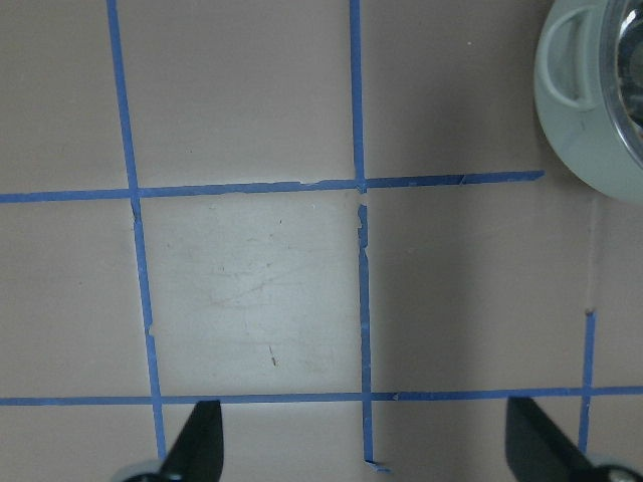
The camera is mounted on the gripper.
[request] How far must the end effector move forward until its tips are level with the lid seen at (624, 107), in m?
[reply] 0.20 metres
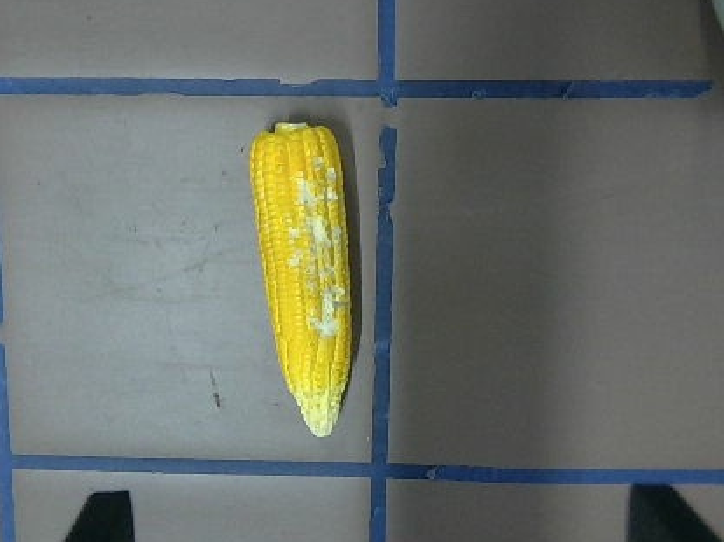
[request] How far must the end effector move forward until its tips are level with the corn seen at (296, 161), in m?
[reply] 0.30 metres
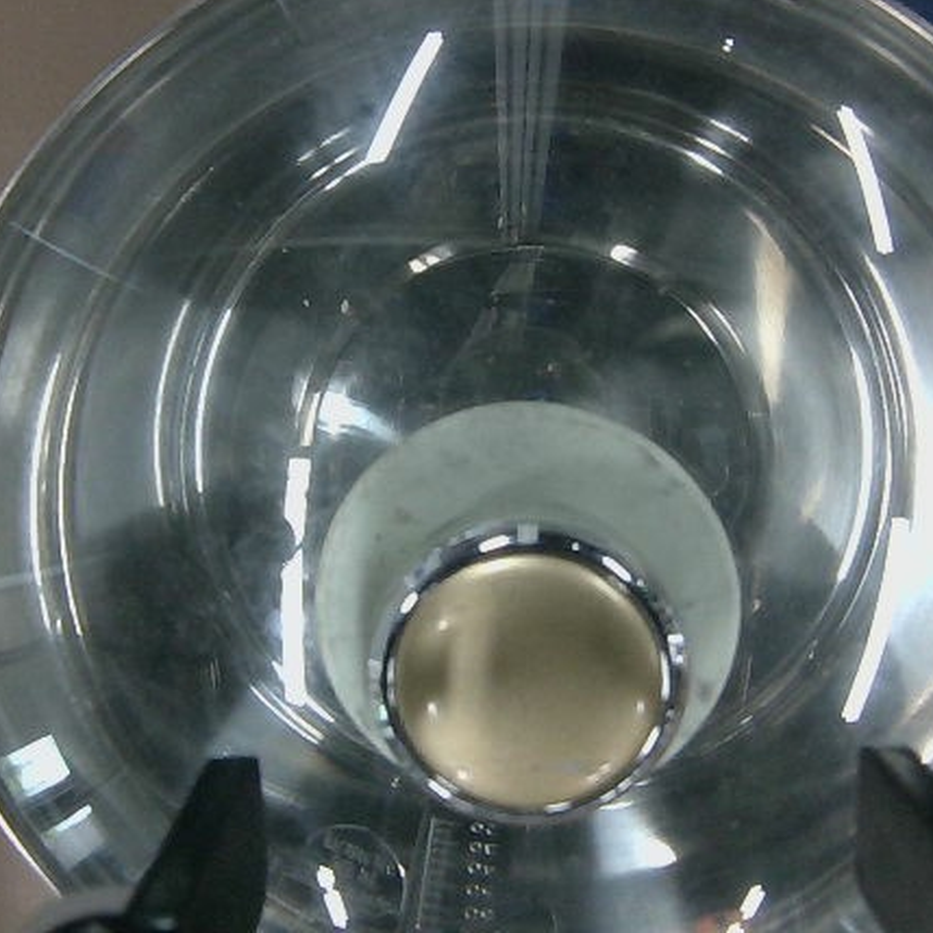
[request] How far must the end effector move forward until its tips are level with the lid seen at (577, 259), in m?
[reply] 0.13 metres
